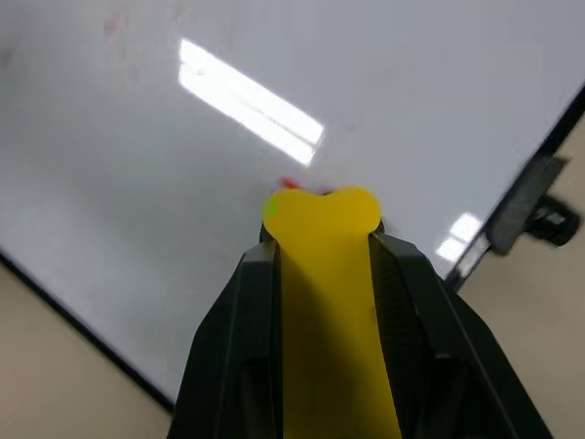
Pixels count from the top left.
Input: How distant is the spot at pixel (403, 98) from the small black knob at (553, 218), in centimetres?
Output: Roughly 6.2 centimetres.
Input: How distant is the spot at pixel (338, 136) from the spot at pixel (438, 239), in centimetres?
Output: Roughly 4.8 centimetres.
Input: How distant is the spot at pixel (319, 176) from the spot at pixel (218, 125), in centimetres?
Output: Roughly 4.2 centimetres.
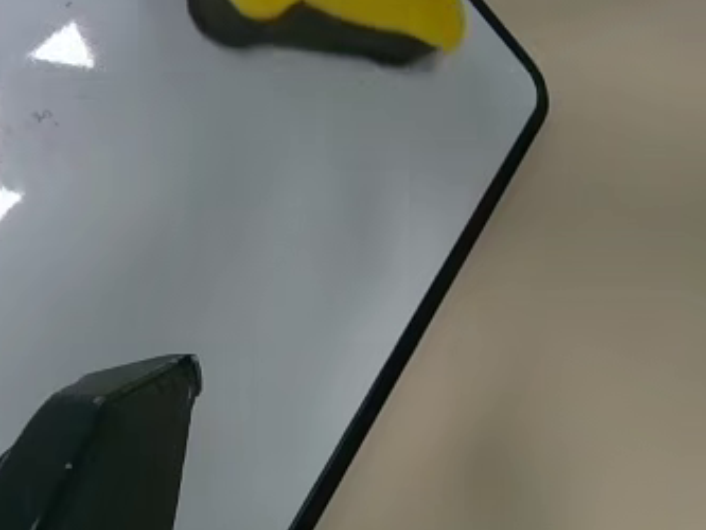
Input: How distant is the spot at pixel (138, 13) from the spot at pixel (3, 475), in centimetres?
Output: Roughly 13.9 centimetres.
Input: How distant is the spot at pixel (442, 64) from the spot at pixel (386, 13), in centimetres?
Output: Roughly 4.8 centimetres.
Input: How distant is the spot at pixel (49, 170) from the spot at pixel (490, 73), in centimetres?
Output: Roughly 13.6 centimetres.
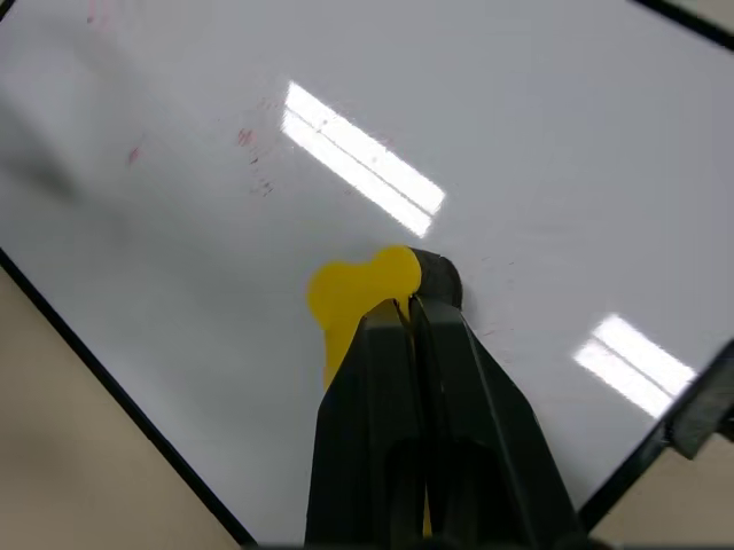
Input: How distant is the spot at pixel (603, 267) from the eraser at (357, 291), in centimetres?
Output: Roughly 7.4 centimetres.
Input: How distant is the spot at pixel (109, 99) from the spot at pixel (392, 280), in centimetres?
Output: Roughly 15.6 centimetres.
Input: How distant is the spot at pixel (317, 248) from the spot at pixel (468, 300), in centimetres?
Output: Roughly 5.3 centimetres.
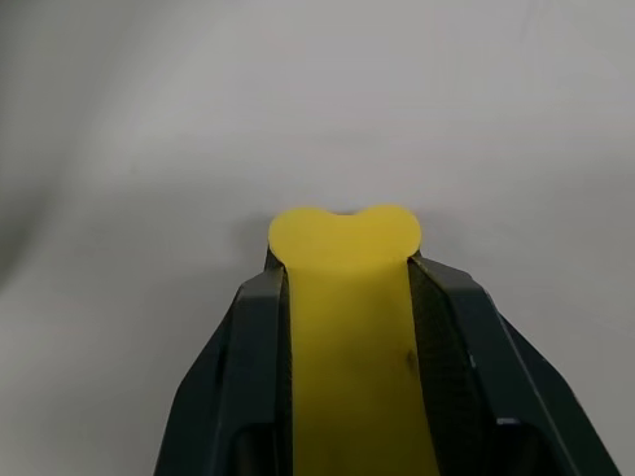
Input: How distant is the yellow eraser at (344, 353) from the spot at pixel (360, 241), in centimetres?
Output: Roughly 2.2 centimetres.
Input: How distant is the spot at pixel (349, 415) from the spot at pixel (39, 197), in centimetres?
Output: Roughly 9.3 centimetres.
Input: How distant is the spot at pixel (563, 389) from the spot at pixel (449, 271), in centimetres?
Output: Roughly 2.7 centimetres.
